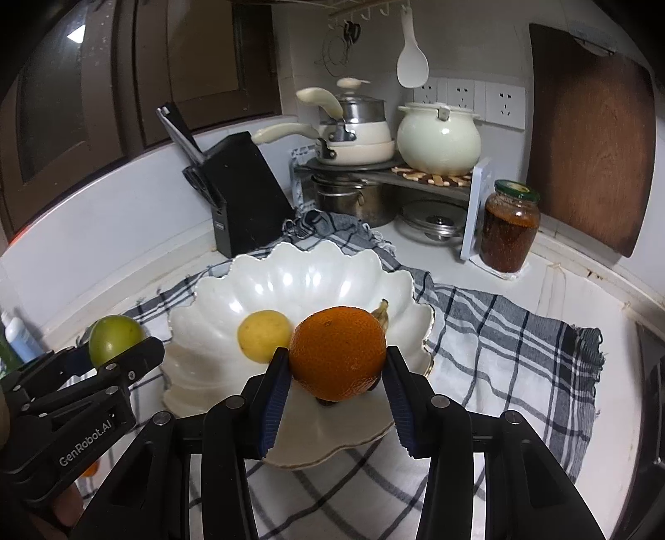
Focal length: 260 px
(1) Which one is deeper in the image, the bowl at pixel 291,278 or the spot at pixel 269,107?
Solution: the spot at pixel 269,107
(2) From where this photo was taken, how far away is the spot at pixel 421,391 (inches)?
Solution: about 3.1in
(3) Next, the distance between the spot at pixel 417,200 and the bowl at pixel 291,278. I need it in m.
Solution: about 0.353m
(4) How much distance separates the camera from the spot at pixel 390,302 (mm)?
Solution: about 293mm
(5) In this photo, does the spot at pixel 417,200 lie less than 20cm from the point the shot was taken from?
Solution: no
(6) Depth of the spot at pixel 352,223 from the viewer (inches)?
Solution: about 19.2in
